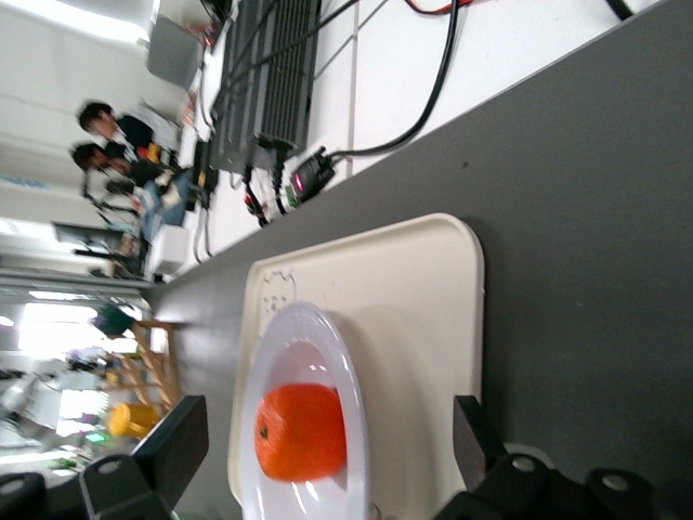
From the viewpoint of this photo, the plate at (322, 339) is 297 mm away.
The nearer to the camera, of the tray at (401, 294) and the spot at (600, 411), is the spot at (600, 411).
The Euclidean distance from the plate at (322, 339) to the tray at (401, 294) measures 66 mm.
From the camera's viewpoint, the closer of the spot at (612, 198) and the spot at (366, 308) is the spot at (612, 198).
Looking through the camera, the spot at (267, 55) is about 463 mm away.
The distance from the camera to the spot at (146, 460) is 115 mm.
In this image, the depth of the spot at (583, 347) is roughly 171 mm.
